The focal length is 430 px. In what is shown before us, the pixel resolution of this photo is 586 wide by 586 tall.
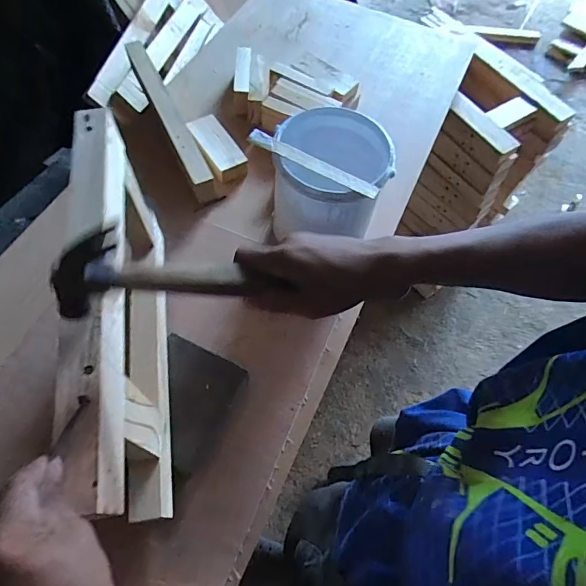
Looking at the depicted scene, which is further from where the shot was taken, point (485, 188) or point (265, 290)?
point (485, 188)

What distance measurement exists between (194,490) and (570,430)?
46.8 cm

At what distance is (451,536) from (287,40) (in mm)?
1136

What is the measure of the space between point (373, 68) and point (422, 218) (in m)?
0.504

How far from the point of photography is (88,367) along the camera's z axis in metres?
0.360

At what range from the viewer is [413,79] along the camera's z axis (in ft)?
3.491

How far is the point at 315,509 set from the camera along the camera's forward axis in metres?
0.742

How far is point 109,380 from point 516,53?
2.779 meters

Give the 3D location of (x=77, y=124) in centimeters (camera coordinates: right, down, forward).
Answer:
(-24.6, -19.3, 49.4)

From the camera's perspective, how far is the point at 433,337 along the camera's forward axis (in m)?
1.613

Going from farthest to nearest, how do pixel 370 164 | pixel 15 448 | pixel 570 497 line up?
pixel 370 164
pixel 15 448
pixel 570 497

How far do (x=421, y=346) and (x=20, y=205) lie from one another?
130.8 centimetres

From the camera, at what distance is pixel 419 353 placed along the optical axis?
5.194 ft

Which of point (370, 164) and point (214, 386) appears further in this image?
point (370, 164)

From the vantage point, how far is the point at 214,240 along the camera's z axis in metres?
0.785

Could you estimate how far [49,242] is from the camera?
0.752 m

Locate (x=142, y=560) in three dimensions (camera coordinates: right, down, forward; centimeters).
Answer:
(-18.8, 33.3, 54.0)

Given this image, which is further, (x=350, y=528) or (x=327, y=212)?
(x=327, y=212)

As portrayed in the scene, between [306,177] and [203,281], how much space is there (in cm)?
30.8

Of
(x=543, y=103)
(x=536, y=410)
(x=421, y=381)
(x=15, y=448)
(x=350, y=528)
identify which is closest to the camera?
(x=536, y=410)

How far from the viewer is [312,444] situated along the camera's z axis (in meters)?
1.416

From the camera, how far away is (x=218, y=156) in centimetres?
84.6

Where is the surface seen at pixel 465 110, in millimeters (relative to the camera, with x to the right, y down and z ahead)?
(428, -452, 1073)
